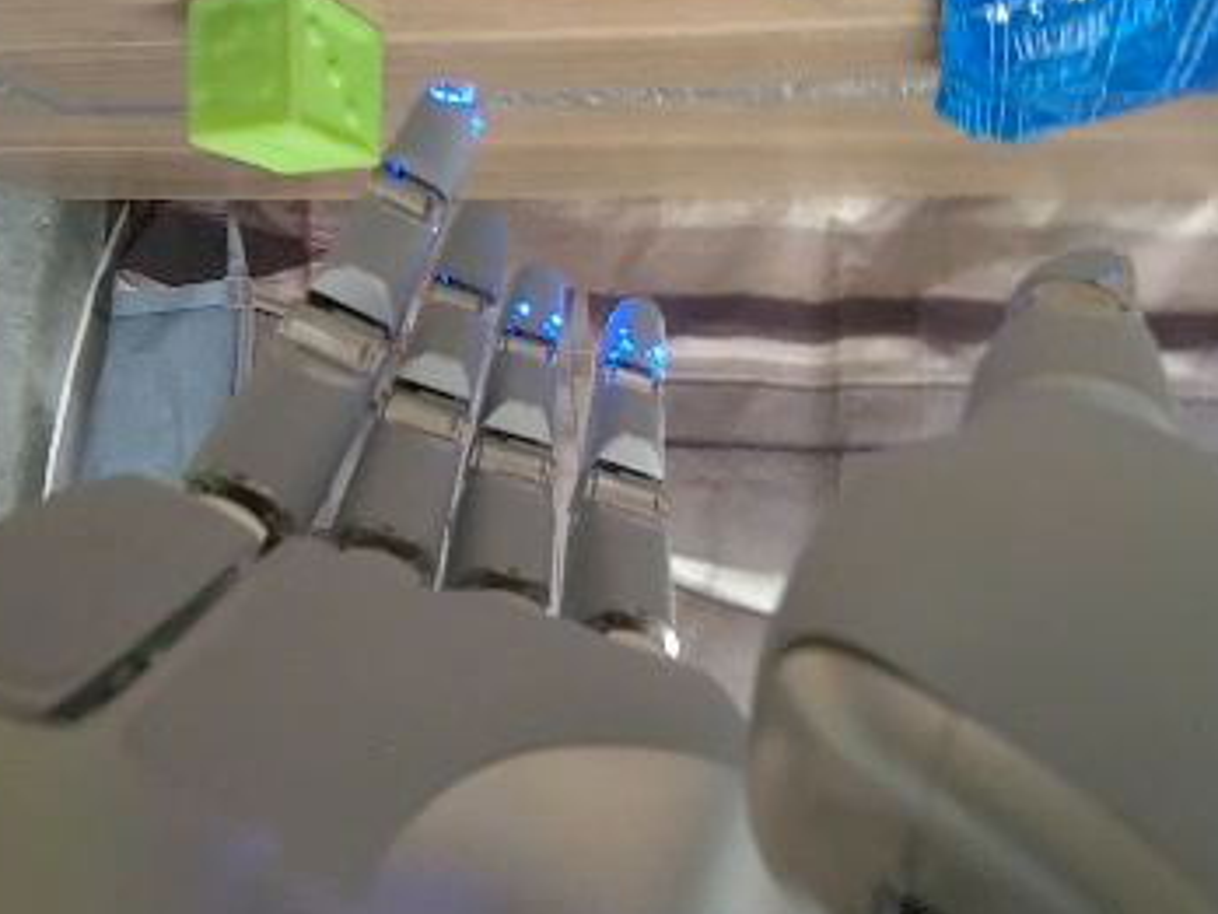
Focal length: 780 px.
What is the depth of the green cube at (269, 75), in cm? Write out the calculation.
True size ≈ 7.4 cm
Edges: (187, 75), (379, 75)
Apparent size = 379 - 187 = 192 px
Depth = focal length × true size / apparent size = 780 × 7.4 / 192 = 30.1 cm
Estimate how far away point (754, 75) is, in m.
0.375
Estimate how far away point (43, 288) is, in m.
0.736
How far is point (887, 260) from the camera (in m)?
0.629
